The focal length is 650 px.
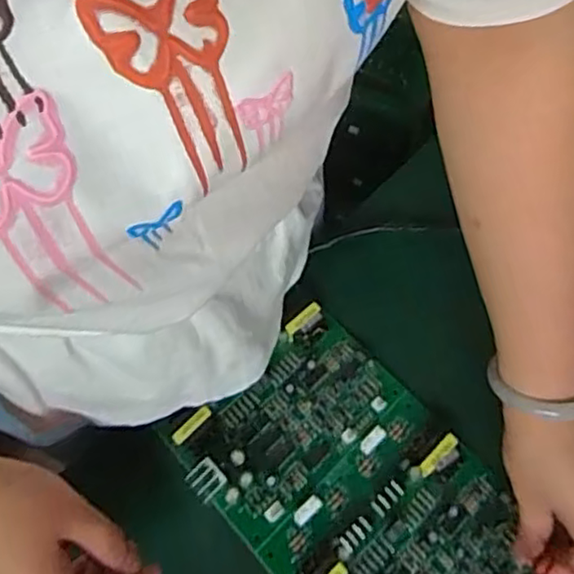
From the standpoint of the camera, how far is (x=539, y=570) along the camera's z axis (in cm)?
41.7

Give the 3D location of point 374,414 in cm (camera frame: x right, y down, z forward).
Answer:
(6.4, 9.0, 49.4)

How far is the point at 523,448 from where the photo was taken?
39.4 cm

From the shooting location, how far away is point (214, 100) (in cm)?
19.4

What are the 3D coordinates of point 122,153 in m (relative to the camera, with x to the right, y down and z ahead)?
(-0.052, -0.042, 0.200)

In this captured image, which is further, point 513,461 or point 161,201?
point 513,461

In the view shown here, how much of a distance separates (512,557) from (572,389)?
0.461 feet

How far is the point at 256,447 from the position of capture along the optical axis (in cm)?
48.8

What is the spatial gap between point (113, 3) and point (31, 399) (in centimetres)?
30.3

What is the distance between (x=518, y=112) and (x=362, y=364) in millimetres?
251

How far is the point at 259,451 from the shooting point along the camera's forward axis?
1.597ft

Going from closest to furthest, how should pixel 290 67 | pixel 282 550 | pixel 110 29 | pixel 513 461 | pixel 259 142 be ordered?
pixel 110 29 < pixel 290 67 < pixel 259 142 < pixel 513 461 < pixel 282 550

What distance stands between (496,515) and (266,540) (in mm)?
156

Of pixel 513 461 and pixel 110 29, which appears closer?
pixel 110 29

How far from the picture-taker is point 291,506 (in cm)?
47.2

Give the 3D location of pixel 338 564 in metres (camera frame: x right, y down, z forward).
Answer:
(0.033, 0.172, 0.444)

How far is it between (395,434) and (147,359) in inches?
7.75

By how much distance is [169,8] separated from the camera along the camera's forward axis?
17.7cm

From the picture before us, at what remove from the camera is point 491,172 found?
32.3 cm

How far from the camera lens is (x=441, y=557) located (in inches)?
18.13

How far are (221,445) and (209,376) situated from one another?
7.4 centimetres

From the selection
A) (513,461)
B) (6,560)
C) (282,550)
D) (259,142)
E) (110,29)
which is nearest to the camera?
(110,29)

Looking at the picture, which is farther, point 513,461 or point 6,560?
point 513,461
